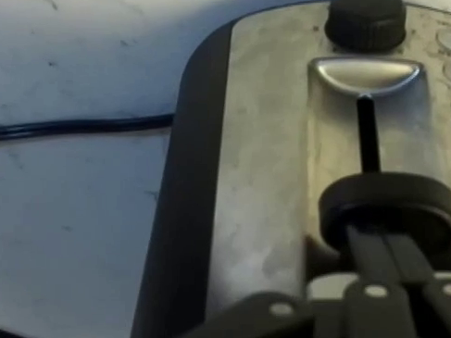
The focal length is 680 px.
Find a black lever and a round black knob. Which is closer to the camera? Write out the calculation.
Black lever: at (389, 194), depth ≈ 17.2 cm
Round black knob: at (368, 18), depth ≈ 23.5 cm
Compare the depths: 17.2 < 23.5
Answer: black lever
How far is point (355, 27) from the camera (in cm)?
23.7
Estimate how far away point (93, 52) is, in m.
0.310
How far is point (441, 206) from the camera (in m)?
0.174
